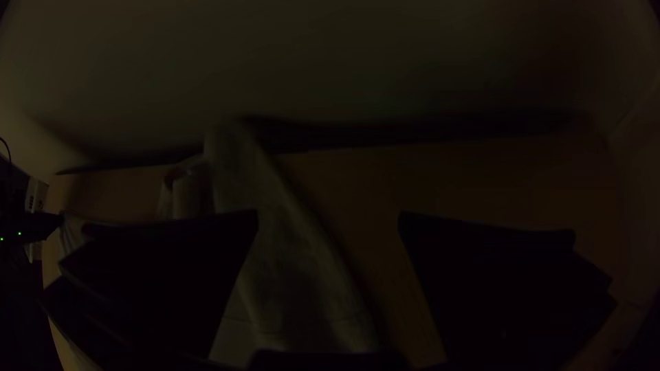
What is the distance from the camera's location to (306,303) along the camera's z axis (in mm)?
140

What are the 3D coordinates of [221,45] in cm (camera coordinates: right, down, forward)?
(-6.5, -6.7, 12.1)

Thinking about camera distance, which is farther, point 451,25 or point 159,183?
point 159,183

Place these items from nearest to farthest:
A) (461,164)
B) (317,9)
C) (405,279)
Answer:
(317,9) → (405,279) → (461,164)

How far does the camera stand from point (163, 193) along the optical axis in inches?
7.65

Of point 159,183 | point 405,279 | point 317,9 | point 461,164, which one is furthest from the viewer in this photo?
point 159,183

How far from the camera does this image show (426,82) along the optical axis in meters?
0.152

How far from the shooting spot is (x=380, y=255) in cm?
14.8

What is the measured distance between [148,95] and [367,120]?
0.620ft

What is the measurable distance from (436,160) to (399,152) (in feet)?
0.100

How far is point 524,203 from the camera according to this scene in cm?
14.0

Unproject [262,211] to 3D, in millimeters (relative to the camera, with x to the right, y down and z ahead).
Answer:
(-51, 42, 173)

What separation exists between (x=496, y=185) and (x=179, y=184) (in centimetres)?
26.9

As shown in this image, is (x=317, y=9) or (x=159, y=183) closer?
(x=317, y=9)

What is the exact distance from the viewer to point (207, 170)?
191 mm

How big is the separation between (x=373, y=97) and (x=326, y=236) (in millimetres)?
106

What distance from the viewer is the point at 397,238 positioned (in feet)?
0.497

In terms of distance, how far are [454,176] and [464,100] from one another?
6.3 centimetres

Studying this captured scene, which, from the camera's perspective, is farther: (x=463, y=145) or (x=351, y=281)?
(x=463, y=145)

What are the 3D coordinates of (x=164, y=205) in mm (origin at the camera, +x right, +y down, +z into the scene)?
(-163, 48, 190)

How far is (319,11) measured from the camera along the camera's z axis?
4.19 inches

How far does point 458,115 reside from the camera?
18.4cm

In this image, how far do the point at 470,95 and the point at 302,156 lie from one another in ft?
0.477
